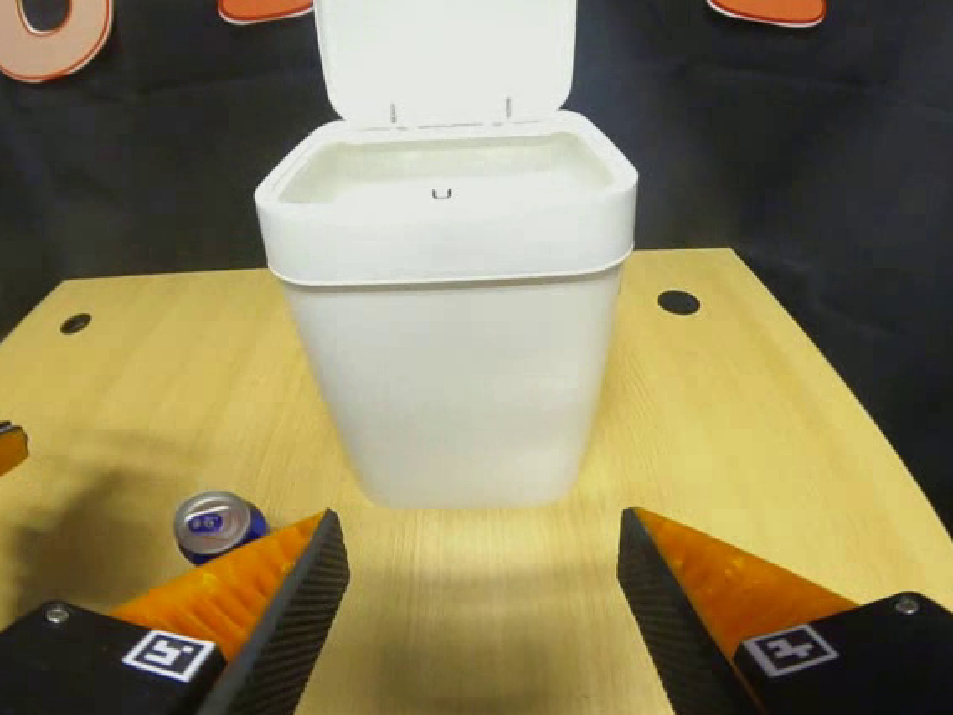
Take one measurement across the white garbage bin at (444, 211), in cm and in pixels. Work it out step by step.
Physical size ≈ 18.0 cm
Edge pixels: (258, 207), (633, 207)
Size in the image = 633 - 258 = 375 px
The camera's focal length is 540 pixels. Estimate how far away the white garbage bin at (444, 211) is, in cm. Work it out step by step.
Depth = focal length × physical size / size in the image = 540 × 18.0 / 375 = 25.9 cm
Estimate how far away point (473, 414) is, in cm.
32.2
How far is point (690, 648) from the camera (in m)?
0.078
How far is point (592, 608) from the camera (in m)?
0.303
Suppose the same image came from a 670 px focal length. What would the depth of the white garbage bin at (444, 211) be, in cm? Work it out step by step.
Depth = focal length × physical size / size in the image = 670 × 18.0 / 375 = 32.2 cm
